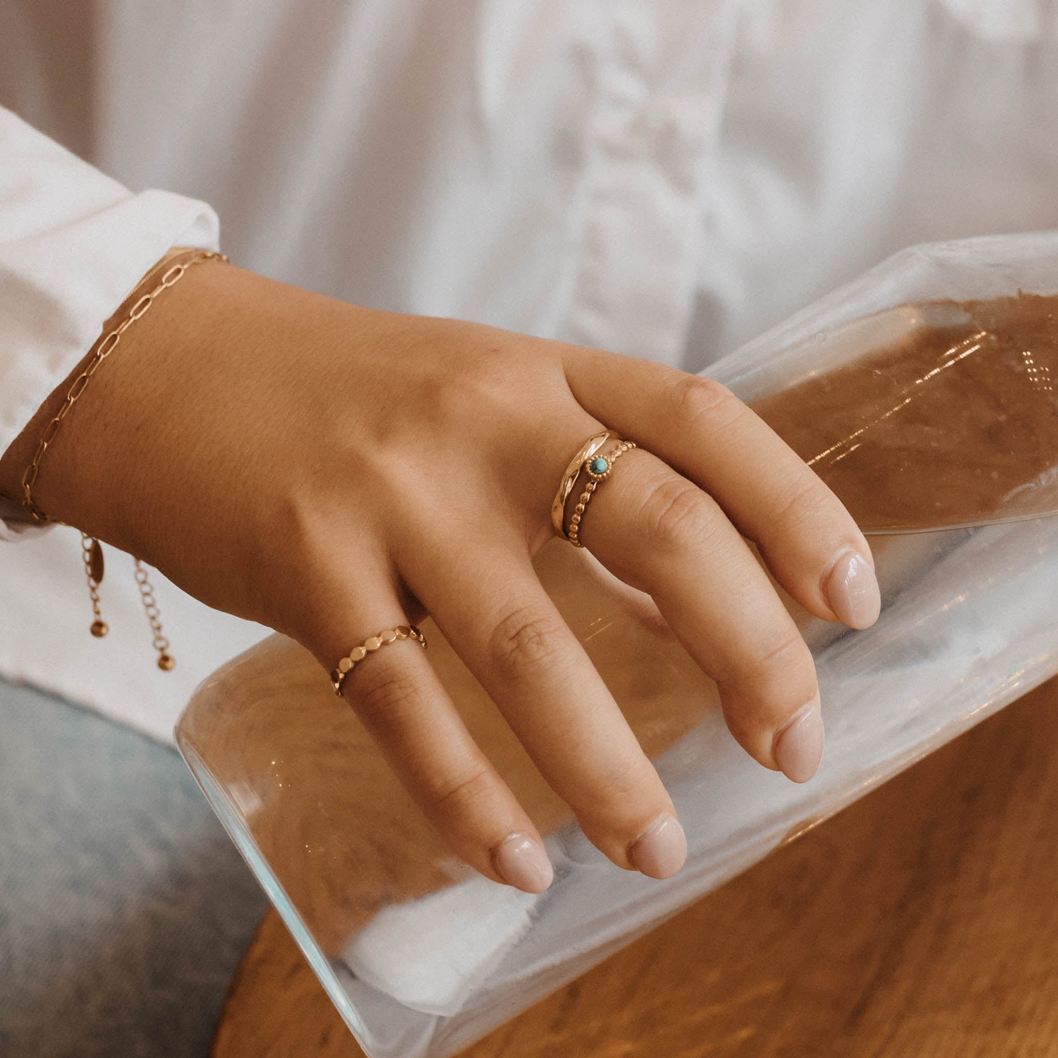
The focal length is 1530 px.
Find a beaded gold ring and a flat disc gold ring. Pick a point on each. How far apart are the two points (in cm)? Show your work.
Beaded gold ring: at (590, 486), depth ≈ 24.0 cm
Flat disc gold ring: at (370, 650), depth ≈ 24.2 cm
Offset in the image plane ≈ 4.3 cm
Depth offset = 24.2 - 24.0 = 0.2 cm
Distance = √(offset in the image plane² + depth offset²) = √(4.3² + 0.2²) = 4.3 cm
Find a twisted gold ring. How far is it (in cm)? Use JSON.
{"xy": [595, 476], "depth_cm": 24.1}
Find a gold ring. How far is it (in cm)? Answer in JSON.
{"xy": [574, 476], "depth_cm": 24.2}
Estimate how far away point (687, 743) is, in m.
0.249
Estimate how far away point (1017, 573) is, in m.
0.257
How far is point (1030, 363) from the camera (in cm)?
24.9
